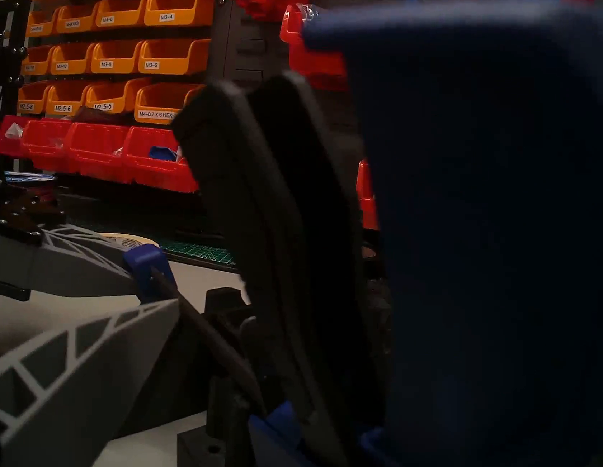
| nearer of the point at <281, 50> and the point at <145, 253> | the point at <145, 253> |
| measured depth of the point at <52, 316> | 25.4 centimetres |
| farthest of the point at <156, 259> and the point at <205, 40> | the point at <205, 40> |
| camera depth of the point at <199, 84> | 55.9 centimetres |
| camera-to-point at <155, 116> distance | 51.7 centimetres |
